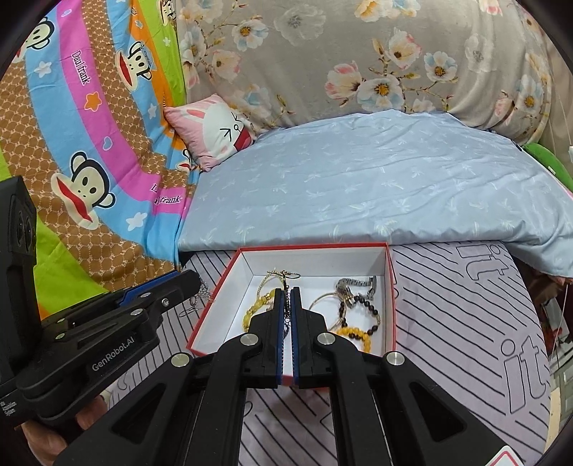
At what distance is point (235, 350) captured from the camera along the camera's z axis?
72 mm

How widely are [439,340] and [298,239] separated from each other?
0.904 feet

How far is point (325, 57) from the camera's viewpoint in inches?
27.79

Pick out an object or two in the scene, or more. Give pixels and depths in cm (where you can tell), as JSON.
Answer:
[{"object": "gold chain necklace", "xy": [285, 276]}, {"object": "metal watch", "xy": [355, 285], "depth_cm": 31.3}, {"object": "silver chain", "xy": [201, 292]}, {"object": "black bead bracelet", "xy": [374, 314]}]

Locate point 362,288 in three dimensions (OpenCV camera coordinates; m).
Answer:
(0.109, 0.069, 0.306)

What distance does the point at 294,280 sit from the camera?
1.163 feet

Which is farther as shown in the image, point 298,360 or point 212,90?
point 212,90

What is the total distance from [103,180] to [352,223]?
631mm

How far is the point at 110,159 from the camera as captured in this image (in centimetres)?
45.0

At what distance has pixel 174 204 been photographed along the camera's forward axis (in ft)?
1.86

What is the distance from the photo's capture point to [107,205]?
1.418ft

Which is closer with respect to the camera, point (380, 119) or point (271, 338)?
point (271, 338)

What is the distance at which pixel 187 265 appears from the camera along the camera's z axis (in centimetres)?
46.6

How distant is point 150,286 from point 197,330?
0.15 m

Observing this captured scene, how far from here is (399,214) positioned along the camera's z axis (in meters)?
0.35

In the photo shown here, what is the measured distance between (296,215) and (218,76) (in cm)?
93.2

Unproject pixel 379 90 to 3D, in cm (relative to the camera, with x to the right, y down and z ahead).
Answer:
(41.5, -68.2, 77.7)
